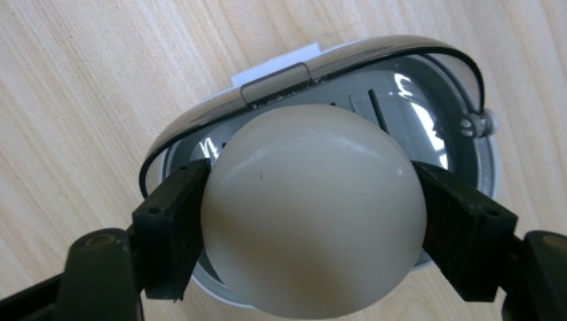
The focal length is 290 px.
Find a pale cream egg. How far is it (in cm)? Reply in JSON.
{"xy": [310, 221], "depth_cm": 7.7}
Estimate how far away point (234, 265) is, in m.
0.083
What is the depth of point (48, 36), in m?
0.145
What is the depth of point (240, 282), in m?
0.085
